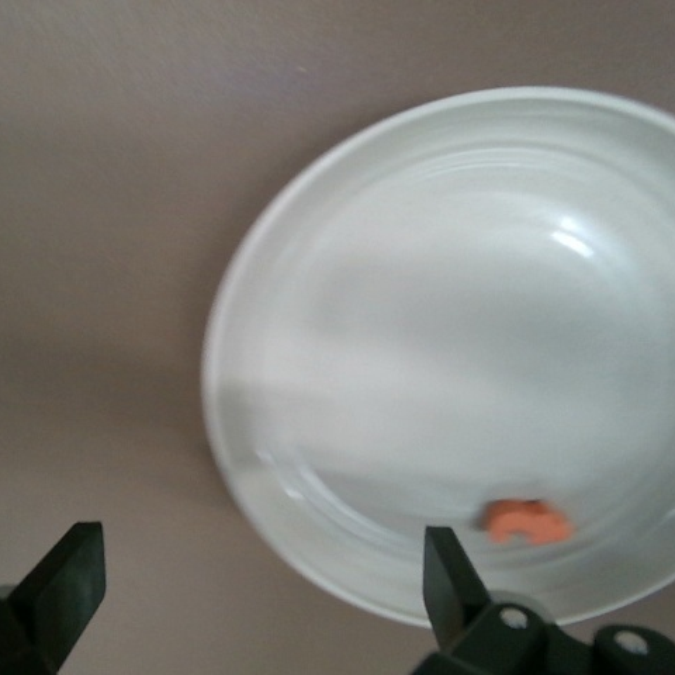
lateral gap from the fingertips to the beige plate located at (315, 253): right by 1.5 centimetres
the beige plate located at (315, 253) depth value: 18.9 centimetres
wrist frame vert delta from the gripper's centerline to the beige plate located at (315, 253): up by 8.6 centimetres
